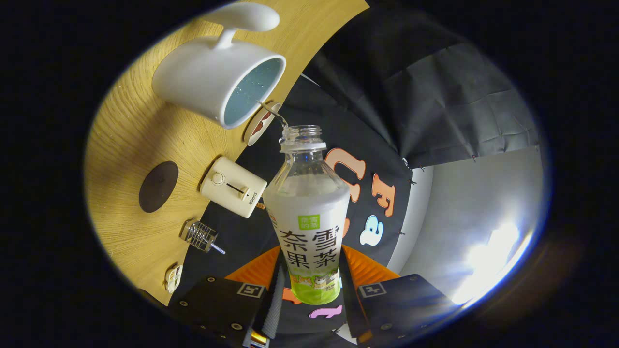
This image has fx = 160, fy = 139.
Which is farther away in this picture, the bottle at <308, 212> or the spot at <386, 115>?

The spot at <386, 115>.

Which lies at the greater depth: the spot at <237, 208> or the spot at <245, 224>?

The spot at <245, 224>.

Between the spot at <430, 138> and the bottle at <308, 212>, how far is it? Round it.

Approx. 142 cm.

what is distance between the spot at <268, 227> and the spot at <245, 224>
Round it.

Approx. 10 cm.

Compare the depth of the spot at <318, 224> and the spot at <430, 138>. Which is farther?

The spot at <430, 138>.

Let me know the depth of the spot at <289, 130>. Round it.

Approx. 9 cm.

